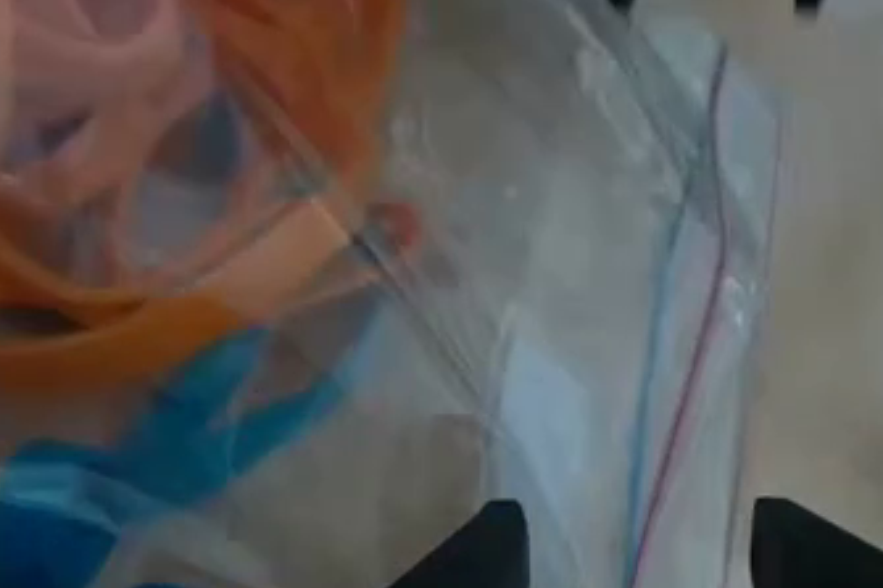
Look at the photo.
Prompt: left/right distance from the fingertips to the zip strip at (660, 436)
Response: right 0.6 centimetres

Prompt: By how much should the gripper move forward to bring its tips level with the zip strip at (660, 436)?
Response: 4.9 centimetres

